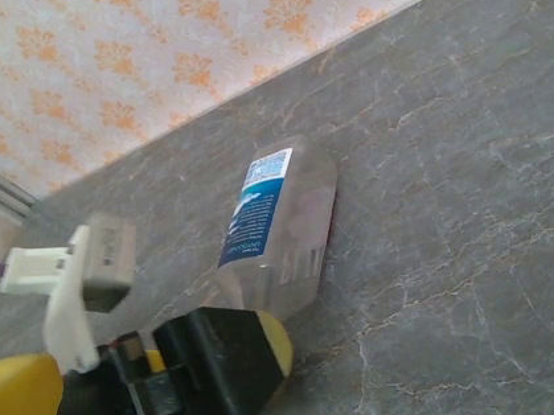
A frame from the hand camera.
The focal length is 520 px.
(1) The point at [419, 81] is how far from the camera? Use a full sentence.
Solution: The point at [419, 81] appears at a camera distance of 0.392m.
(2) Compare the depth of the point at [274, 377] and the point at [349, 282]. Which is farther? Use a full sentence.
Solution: Comparing how far the point at [274, 377] and the point at [349, 282] are from the camera, the farther is the point at [349, 282].
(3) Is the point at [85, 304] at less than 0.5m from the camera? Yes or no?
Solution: yes
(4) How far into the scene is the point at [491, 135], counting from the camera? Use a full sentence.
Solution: The estimated depth of the point at [491, 135] from the camera is 0.314m.
